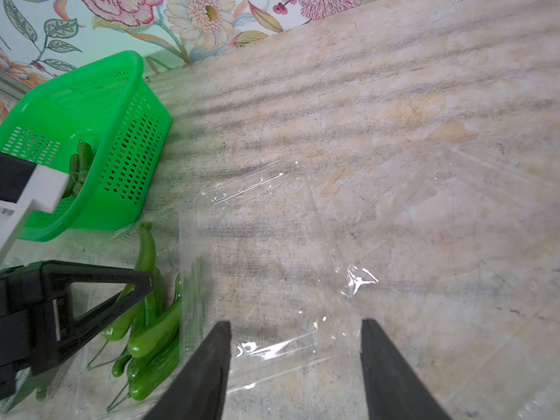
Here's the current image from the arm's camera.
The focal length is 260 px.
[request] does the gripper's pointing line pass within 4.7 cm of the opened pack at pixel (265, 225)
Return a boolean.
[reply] false
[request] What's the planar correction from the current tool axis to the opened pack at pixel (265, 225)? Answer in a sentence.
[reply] It's 3.6 cm to the left and 8.0 cm down in the gripper's frame.
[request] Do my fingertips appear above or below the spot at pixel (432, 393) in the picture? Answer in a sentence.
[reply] The fingertips appear above the spot at pixel (432, 393) in the picture.
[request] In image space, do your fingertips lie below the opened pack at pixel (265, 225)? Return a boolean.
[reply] True.
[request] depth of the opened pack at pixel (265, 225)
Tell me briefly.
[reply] Roughly 30.0 cm from the viewpoint.
